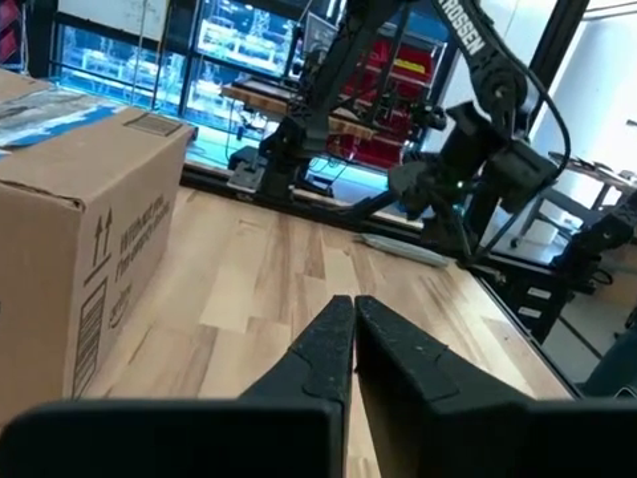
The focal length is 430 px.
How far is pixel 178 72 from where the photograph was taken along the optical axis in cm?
482.4

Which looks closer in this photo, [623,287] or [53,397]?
[53,397]

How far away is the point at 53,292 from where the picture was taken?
0.753ft

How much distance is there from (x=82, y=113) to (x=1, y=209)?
19.8 centimetres

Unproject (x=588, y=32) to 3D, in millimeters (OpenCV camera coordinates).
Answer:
(2693, -2059, 4271)

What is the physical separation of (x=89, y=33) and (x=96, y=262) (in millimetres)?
5589

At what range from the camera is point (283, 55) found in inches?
188.36

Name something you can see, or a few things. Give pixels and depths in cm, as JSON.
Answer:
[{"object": "box", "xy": [24, 226], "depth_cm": 21.5}]

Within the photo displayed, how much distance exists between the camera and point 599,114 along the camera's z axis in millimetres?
4182

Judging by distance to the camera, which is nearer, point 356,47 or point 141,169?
point 141,169

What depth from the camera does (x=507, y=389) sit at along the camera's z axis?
2.39 inches

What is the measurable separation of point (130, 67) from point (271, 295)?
5.239 meters

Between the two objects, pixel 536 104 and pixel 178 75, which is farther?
pixel 178 75

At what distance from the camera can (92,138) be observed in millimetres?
318

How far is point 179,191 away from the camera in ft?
2.316

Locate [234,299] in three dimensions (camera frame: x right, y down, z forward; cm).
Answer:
(-8.9, 6.4, 45.4)

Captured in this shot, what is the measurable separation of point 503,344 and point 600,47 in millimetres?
4879

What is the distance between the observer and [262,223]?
2.232ft
